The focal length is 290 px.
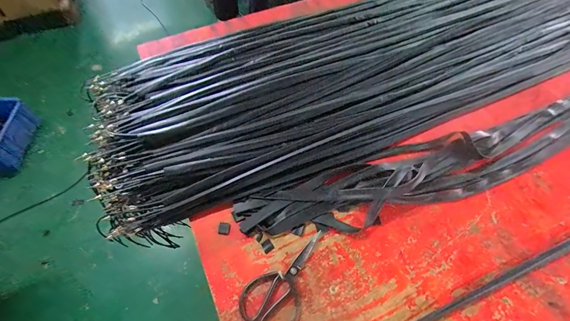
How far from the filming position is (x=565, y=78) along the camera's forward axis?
91.2 centimetres

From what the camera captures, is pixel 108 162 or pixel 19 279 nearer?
pixel 108 162

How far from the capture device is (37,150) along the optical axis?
1.523 m

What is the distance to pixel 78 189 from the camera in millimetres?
1472

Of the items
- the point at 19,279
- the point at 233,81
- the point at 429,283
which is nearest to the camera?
the point at 429,283

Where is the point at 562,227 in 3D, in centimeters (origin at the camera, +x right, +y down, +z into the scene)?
(64.2, 15.5, 66.6)

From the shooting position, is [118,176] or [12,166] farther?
[12,166]

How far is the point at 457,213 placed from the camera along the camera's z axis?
0.678 m

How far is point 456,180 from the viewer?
0.715 metres

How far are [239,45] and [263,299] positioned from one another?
740 millimetres

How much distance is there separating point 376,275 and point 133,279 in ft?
3.895

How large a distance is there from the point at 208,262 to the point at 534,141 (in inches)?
35.12

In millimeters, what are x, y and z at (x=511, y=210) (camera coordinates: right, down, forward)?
(536, 119, 683)

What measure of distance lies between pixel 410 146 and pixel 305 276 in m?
0.440

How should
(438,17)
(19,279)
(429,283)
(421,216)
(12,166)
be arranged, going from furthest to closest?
(12,166) > (19,279) > (438,17) > (421,216) > (429,283)

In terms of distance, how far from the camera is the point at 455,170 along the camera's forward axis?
2.386 ft

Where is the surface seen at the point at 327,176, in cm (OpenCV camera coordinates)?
(10.3, 4.0, 70.3)

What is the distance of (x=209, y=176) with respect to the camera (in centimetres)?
66.4

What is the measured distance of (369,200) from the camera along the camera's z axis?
668 millimetres

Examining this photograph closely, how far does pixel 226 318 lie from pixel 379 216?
0.390m

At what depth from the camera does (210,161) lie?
67.1 centimetres

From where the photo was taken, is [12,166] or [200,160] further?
[12,166]

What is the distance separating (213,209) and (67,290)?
1142mm
